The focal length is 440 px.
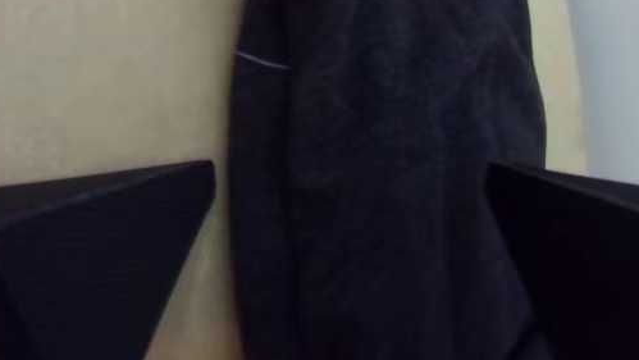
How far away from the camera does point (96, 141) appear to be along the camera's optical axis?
0.333 feet

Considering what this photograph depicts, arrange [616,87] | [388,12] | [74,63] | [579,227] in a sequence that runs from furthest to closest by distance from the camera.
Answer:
[616,87], [388,12], [74,63], [579,227]

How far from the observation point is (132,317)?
3.08 inches

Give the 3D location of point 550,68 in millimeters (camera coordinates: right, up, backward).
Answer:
(164, 72, -275)

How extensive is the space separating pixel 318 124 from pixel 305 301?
0.048m

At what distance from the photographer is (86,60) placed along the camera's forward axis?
9.8 centimetres

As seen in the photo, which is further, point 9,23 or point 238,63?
point 238,63

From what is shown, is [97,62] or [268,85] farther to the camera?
[268,85]

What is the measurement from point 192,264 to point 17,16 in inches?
3.14

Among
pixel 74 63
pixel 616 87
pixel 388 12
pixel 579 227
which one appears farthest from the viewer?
pixel 616 87

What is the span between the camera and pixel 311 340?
0.118 m

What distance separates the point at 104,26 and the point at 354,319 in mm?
101

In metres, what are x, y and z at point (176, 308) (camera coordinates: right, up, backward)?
(-0.039, -0.037, -0.115)

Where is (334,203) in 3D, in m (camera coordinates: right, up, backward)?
(0.004, -0.006, -0.116)

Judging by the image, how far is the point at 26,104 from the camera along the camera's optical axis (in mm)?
89

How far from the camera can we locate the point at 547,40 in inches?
10.88

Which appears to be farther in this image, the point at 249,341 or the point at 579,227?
the point at 249,341

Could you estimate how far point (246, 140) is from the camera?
0.121 m

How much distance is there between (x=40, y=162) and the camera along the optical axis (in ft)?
0.303

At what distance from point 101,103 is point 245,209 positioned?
0.155 ft

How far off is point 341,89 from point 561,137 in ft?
0.781

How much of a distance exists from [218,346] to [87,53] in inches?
3.49

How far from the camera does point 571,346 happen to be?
73mm
